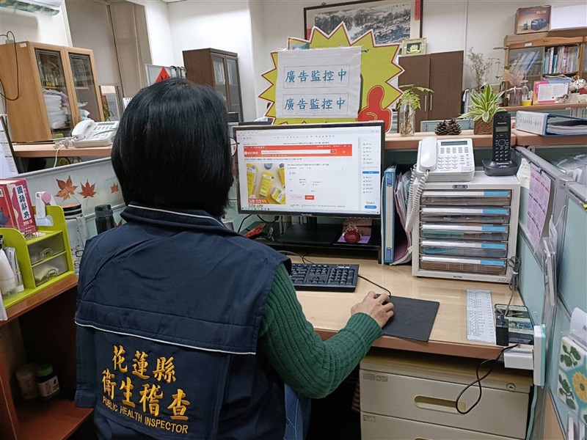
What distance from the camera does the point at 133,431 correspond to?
2.54 feet

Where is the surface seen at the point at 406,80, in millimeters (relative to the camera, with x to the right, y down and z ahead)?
(1285, -1594, 4785)

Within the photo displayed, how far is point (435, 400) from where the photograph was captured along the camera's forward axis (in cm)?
110

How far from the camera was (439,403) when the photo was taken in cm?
110

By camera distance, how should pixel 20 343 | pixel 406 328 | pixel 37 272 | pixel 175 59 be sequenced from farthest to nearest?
pixel 175 59 → pixel 20 343 → pixel 37 272 → pixel 406 328

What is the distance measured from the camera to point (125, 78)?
535cm

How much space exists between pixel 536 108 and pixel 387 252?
12.0 feet

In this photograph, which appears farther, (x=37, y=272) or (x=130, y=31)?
(x=130, y=31)

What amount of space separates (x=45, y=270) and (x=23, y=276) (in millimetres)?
77

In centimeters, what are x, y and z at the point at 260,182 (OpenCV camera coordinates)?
(-12, -14, 161)

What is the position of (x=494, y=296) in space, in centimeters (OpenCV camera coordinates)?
(58, 22, 120)

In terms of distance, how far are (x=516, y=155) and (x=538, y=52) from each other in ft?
13.2

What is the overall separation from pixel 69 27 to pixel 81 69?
686 millimetres

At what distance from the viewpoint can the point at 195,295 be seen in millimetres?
721

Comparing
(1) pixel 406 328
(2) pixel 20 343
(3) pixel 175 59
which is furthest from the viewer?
(3) pixel 175 59

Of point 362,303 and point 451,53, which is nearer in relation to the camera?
point 362,303

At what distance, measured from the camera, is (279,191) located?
1.59 m

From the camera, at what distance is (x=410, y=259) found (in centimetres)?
147

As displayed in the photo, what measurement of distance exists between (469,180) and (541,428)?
67 cm

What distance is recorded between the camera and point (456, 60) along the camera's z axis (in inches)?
180

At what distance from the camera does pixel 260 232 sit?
173cm

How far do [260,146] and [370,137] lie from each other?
40 cm

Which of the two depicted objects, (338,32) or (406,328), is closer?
(406,328)
